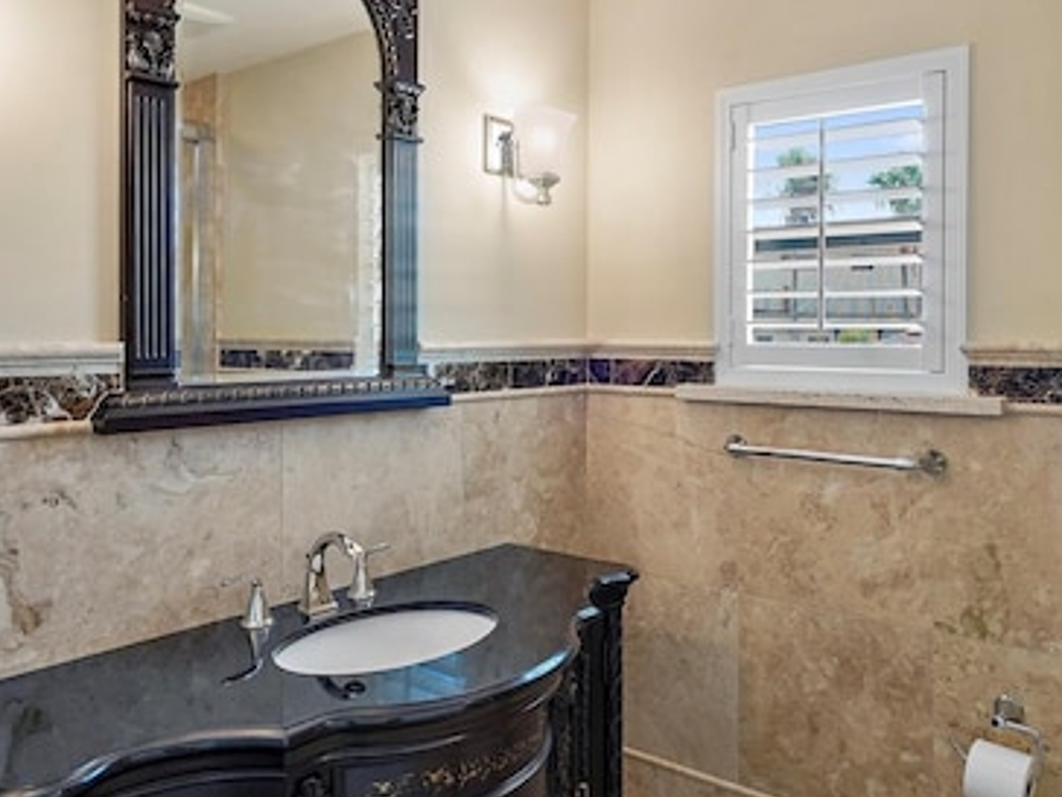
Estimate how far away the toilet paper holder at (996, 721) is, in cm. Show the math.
Opposite edges: (952, 738), (1044, 735)
True size ≈ 19.4 cm
Size in pixels = √((1044 − 952)² + (738 − 735)²) = 92 px
Focal length ≈ 930 px
Distance from the camera = focal length × true size / size in pixels = 930 × 19.4 / 92 = 196.1 cm
